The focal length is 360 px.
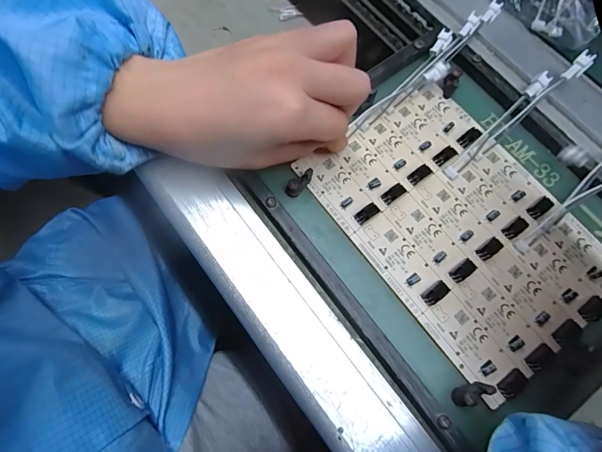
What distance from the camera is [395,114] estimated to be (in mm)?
273

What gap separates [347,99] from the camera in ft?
0.673

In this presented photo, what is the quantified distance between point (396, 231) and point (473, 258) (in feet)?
0.167

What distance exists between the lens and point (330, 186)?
0.253 m

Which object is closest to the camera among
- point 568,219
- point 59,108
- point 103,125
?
point 59,108

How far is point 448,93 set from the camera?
281 mm

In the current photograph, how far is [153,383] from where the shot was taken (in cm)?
39.0

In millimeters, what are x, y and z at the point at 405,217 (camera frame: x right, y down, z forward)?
(69, -6, 251)

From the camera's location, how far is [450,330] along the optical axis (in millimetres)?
233

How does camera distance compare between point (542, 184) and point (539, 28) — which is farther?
point (539, 28)

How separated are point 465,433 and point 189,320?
36.4 centimetres

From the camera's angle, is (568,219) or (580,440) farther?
(568,219)

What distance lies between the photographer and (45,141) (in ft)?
0.658

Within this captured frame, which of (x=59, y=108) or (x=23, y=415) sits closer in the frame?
(x=59, y=108)

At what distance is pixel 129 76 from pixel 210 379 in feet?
1.207

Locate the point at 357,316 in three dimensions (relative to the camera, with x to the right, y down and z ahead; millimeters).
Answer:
(33, 55, 220)

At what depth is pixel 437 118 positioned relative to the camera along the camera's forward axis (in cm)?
27.5

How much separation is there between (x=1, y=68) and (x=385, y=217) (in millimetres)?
239

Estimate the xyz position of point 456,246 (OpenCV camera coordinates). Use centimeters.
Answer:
(10.1, 1.3, 24.8)

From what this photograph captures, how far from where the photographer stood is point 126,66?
190mm

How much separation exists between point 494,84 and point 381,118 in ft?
0.283

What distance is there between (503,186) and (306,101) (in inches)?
6.36

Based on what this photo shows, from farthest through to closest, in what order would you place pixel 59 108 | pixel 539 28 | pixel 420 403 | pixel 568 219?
pixel 539 28
pixel 568 219
pixel 420 403
pixel 59 108
